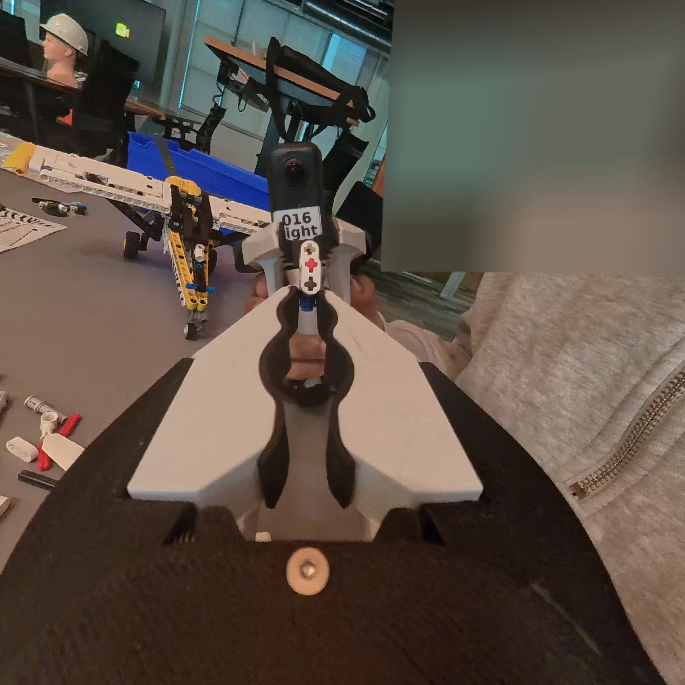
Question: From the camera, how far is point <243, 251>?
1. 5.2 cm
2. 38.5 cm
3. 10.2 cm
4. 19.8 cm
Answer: 4.

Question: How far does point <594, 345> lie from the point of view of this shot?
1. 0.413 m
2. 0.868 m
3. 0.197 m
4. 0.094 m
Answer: 3.

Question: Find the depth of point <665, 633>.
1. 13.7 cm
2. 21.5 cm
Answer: 1.

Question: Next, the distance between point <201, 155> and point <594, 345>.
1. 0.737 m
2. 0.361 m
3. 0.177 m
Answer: 1.

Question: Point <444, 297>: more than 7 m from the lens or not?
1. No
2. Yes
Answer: 1.

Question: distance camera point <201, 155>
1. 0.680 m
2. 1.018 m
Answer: 1.

